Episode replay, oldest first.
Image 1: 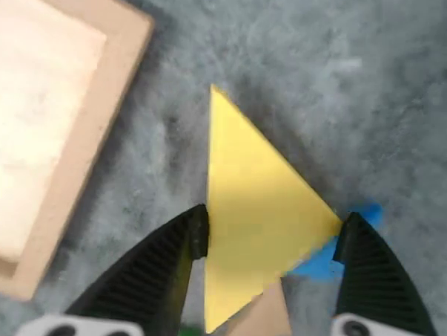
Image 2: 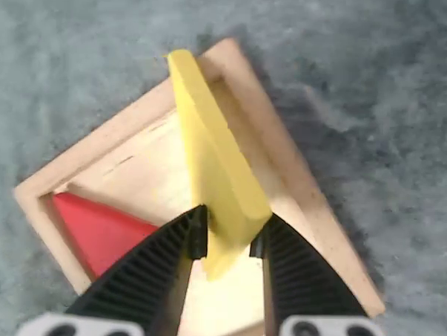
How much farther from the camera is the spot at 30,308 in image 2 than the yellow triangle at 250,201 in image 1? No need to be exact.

3 in

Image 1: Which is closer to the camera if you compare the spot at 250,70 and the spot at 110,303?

the spot at 110,303

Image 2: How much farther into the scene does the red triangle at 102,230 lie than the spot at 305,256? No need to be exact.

2 in

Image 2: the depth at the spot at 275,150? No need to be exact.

5 in

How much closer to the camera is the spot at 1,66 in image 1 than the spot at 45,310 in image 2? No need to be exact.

3 in

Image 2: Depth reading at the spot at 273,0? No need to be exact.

5 in

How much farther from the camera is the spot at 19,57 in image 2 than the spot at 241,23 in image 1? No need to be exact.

2 in

